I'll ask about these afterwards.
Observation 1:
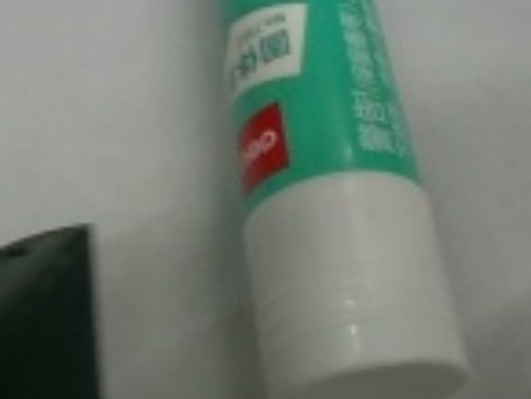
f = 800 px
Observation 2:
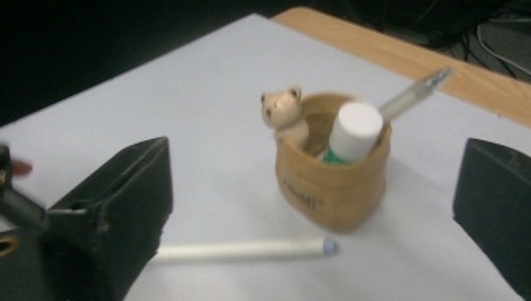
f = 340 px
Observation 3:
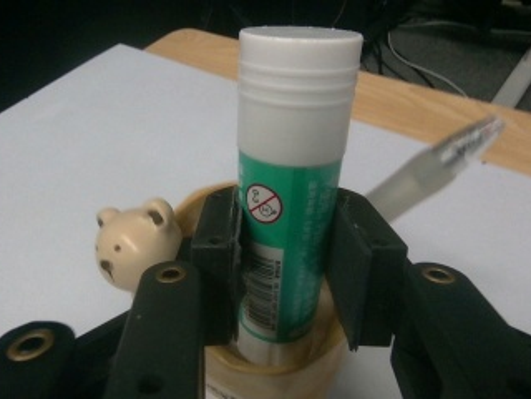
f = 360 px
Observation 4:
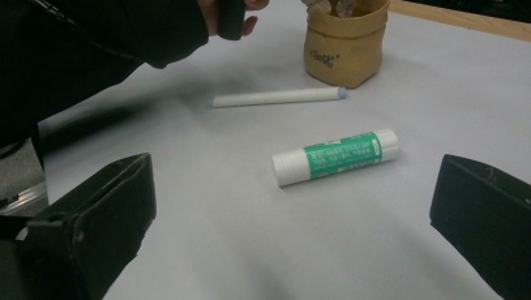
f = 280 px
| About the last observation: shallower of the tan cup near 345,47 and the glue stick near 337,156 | the glue stick |
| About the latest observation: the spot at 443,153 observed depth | 9 inches |
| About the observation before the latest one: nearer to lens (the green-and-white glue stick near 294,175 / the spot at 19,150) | the green-and-white glue stick near 294,175 |
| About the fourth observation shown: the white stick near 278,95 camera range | 12 inches |
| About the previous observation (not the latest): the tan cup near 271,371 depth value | 4 inches |
